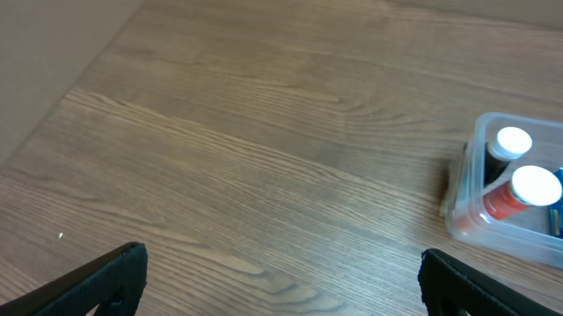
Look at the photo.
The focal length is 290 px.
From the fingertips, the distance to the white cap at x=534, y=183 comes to 24.6 centimeters.
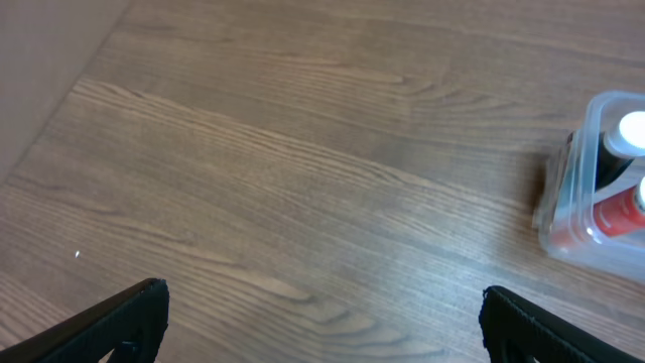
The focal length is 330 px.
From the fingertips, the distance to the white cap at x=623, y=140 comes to 26.6 centimeters.
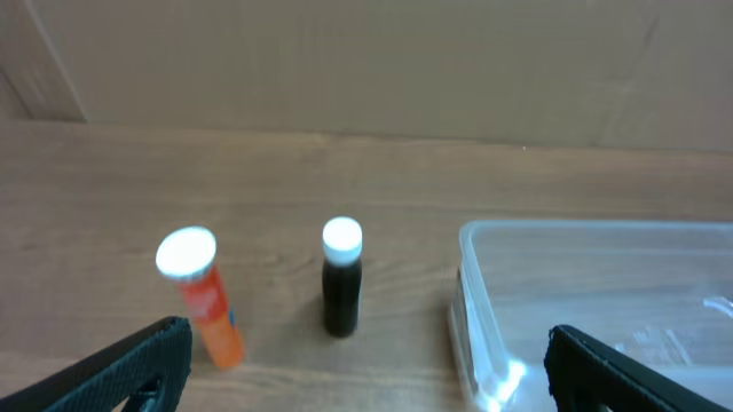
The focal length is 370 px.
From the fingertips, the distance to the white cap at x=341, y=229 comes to 18.4 centimeters.
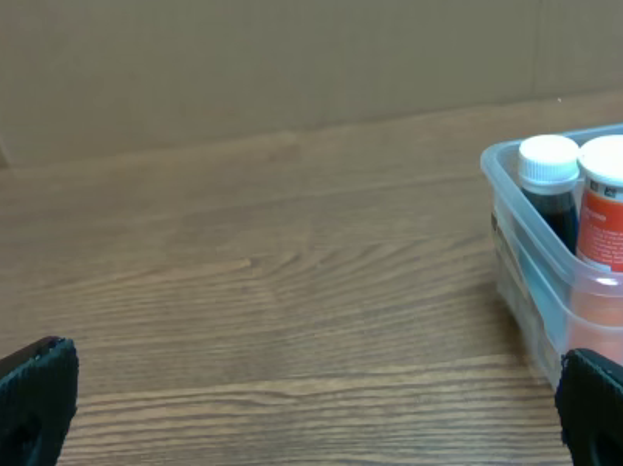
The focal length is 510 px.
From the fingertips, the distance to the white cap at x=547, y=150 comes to 21.0 centimeters.
